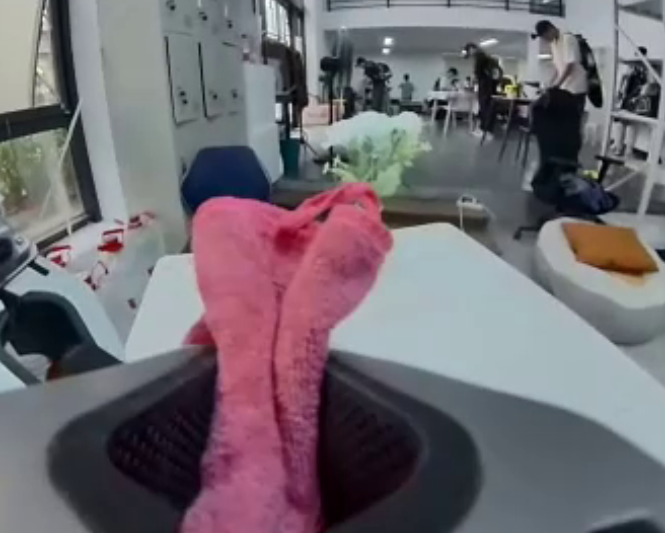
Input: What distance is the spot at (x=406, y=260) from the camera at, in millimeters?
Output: 632
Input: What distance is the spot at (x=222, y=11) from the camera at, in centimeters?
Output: 134.1
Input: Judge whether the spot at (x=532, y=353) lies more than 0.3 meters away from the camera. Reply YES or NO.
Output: YES.
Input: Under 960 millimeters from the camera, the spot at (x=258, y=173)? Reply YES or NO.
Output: NO.
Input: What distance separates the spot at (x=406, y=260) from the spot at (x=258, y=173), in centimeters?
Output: 98.8
